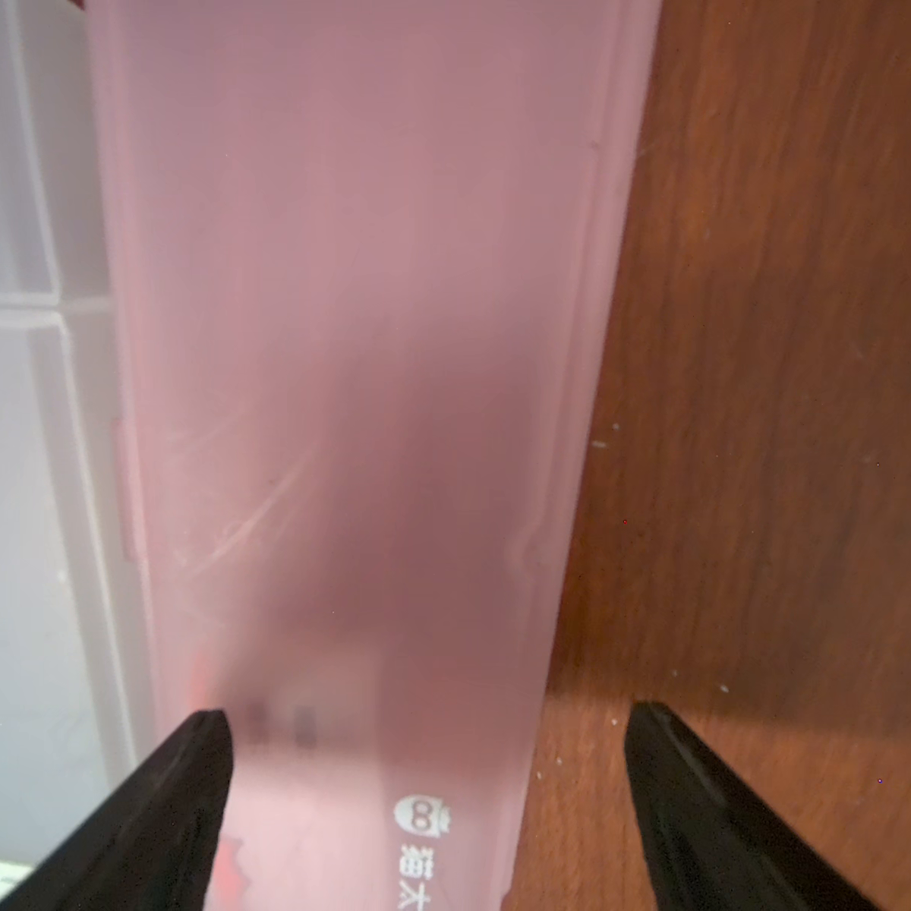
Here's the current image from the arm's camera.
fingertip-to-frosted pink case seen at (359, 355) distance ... 6.8 centimetres.
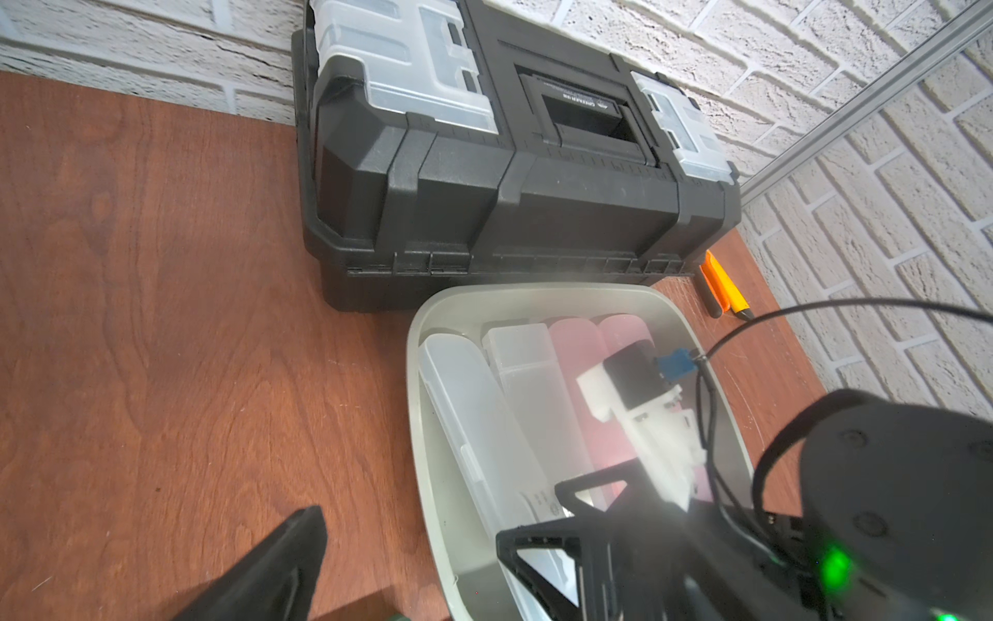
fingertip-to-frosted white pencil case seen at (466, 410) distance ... 20.5 centimetres.
